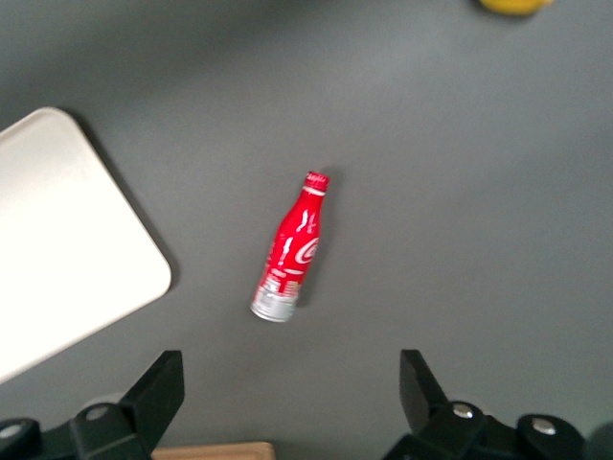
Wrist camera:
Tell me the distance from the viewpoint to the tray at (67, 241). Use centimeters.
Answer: 48.2 cm.
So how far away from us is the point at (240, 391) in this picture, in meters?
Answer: 0.518 m.
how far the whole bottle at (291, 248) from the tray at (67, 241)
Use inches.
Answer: 12.0 in.
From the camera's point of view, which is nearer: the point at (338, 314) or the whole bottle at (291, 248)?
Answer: The whole bottle at (291, 248).
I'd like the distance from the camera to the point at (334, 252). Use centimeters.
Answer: 47.8 cm.
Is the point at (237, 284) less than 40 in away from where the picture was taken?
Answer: Yes.
